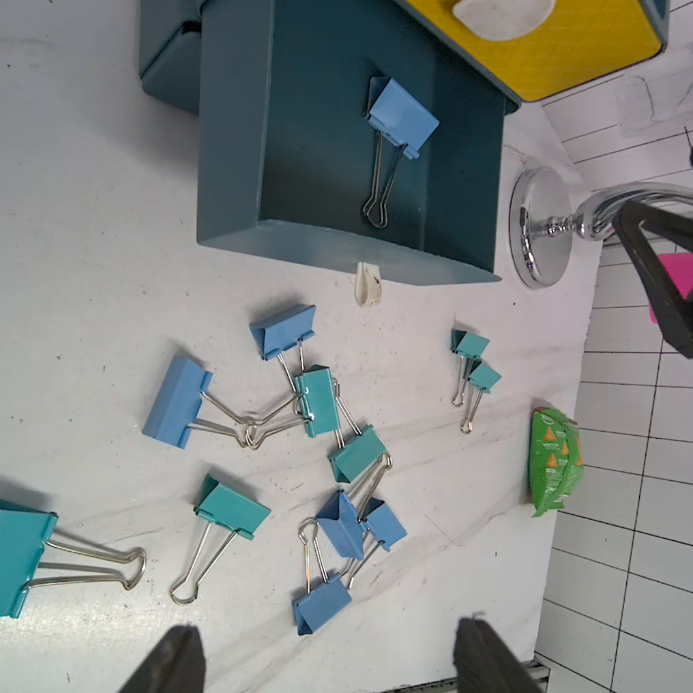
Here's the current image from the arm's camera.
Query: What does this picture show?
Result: It shows blue and teal binder clips scattered on a white marbled surface, with one more clip inside an open dark drawer.
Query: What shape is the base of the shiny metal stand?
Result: The base is a round, flat disc.
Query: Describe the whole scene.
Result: A pale marbled surface holds a loose scattering of blue and teal binder clips, some of them hooked or clustered together. An open dark blue-grey drawer with a clip inside is at the top, beside a yellow panel with a white knob. Along the right are a shiny metal stand, a crumpled green packet and a white tiled wall, and dark gripper tips show at the bottom edge.
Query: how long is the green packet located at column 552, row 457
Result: approx. 5.4 inches
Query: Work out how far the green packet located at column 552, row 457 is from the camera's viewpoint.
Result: approx. 25.1 inches
